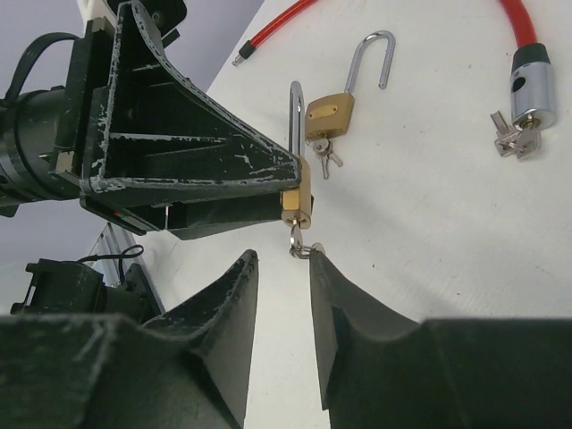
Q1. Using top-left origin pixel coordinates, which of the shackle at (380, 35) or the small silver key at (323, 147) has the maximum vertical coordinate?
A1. The small silver key.

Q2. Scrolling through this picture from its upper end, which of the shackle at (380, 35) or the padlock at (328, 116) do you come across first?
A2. The shackle.

